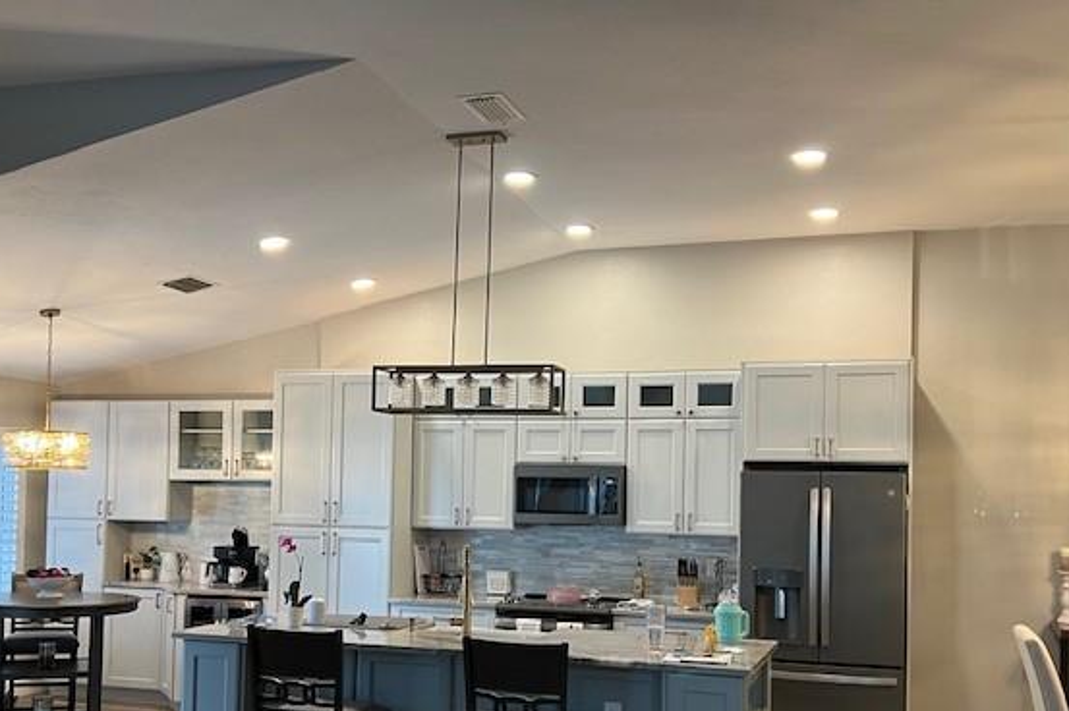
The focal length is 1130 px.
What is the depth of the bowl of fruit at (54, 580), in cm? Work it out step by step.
Opposite edges: (26, 578), (77, 577)
Real size ≈ 31.0 cm
Size in the image = √((77 - 26)² + (578 - 577)²) = 51 px
Depth = focal length × real size / size in the image = 1130 × 31.0 / 51 = 686.9 cm
